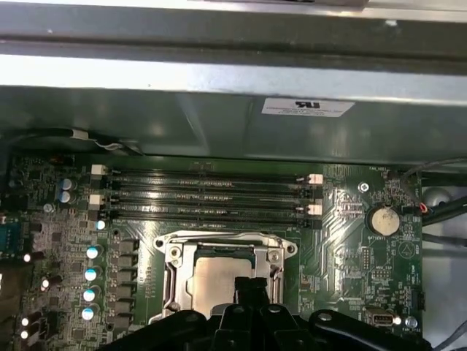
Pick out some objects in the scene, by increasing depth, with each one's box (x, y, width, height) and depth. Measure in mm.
cylindrical capacitor: [41, 275, 22, 15]; 192 mm
cylindrical capacitor: [21, 311, 21, 16]; 194 mm
cylindrical capacitor: [20, 322, 20, 17]; 195 mm
cylindrical capacitor: [82, 303, 18, 18]; 195 mm
cylindrical capacitor: [23, 251, 22, 12]; 195 mm
cylindrical capacitor: [82, 285, 19, 17]; 196 mm
cylindrical capacitor: [85, 266, 17, 16]; 197 mm
cylindrical capacitor: [86, 244, 18, 15]; 198 mm
metal CPU socket bracket: [149, 230, 149, 92]; 198 mm
cylindrical capacitor: [58, 191, 19, 12]; 201 mm
cylindrical capacitor: [59, 178, 18, 13]; 202 mm
green motherboard: [0, 154, 423, 196]; 205 mm
black cable: [401, 157, 66, 48]; 210 mm
black cable: [422, 205, 45, 22]; 219 mm
black cable: [422, 233, 45, 15]; 223 mm

